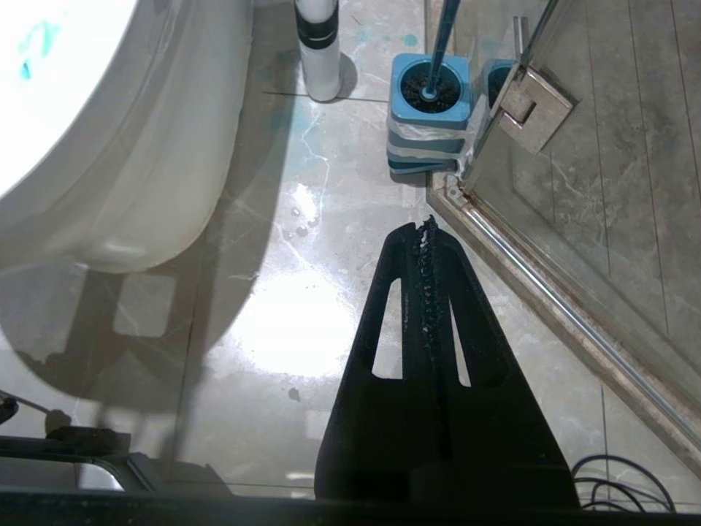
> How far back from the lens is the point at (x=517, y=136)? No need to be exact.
roughly 50 cm
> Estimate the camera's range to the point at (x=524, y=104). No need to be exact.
roughly 46 cm
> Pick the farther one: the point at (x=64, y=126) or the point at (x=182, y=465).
the point at (x=182, y=465)
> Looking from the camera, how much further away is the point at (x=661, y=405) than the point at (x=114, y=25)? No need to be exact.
roughly 30 cm
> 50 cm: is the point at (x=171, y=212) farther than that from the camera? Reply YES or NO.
YES
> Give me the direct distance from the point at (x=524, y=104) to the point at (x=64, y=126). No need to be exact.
roughly 39 cm
